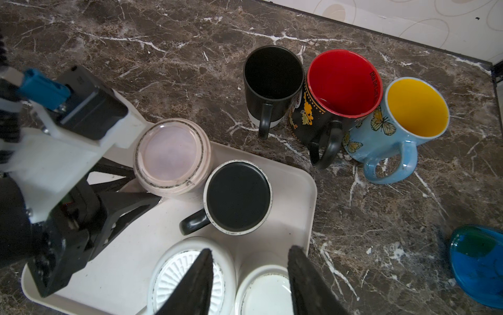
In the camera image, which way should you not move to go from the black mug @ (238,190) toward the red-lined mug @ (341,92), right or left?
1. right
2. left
2

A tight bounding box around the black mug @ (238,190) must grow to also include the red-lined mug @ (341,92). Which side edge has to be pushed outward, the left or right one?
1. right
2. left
1

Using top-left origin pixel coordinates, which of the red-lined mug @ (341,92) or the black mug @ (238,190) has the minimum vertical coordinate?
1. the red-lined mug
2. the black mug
1

